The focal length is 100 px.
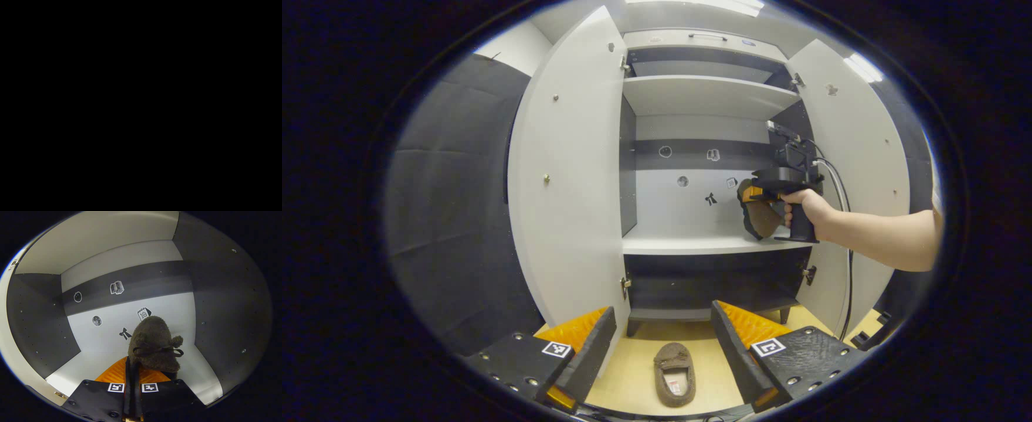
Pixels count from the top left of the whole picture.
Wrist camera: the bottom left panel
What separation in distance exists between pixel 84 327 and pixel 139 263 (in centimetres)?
33.0

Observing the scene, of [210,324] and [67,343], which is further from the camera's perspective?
[67,343]

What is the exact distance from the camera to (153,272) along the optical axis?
0.252 m

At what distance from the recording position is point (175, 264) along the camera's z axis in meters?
0.239

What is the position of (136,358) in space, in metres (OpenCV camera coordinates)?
(-0.005, 0.063, 0.113)

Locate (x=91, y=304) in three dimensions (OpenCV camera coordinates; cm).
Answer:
(-17.0, -4.8, 28.9)

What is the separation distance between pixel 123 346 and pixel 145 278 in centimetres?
26.6

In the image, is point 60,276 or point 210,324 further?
point 60,276

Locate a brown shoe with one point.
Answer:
(153, 344)

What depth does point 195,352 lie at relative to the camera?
242mm

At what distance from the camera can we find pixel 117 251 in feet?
0.797

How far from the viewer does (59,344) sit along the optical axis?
248 mm

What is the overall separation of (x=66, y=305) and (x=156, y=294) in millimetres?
355

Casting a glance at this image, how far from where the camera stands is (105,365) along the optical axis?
250mm

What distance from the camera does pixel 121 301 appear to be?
27.9cm

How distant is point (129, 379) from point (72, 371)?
0.294 m

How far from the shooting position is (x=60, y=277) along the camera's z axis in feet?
0.892

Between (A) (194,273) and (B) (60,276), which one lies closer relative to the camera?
(A) (194,273)
